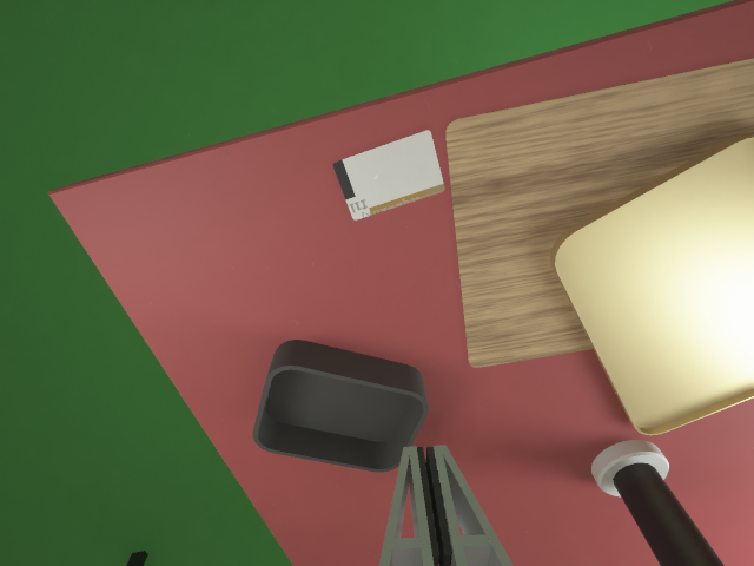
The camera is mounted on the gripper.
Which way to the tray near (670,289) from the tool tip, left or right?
right
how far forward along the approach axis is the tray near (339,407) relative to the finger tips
Roughly 10.3in ahead of the tips.
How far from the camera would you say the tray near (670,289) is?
The tray near (670,289) sits about 15.8in away.
